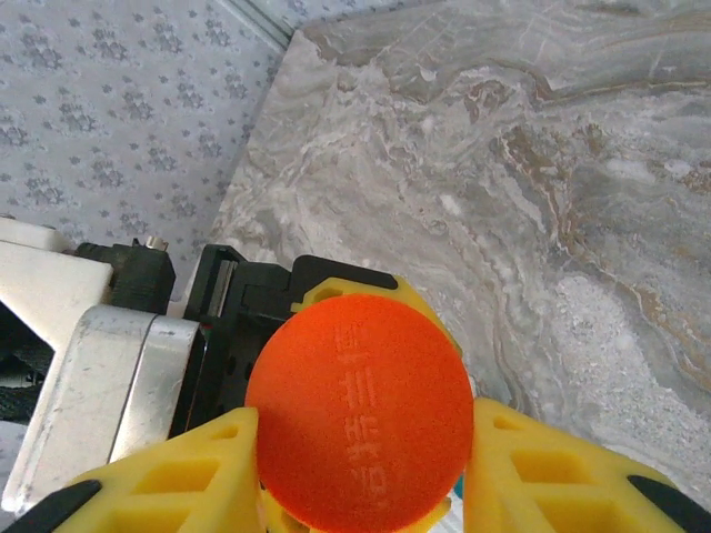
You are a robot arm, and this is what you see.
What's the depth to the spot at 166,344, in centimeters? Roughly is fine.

9 centimeters.

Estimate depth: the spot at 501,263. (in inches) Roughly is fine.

15 inches.

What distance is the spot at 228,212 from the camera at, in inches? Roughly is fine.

28 inches.

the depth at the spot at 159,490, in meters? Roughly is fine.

0.07 meters.

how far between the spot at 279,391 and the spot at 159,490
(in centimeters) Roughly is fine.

3 centimeters.

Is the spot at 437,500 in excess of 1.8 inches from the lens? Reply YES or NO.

YES.

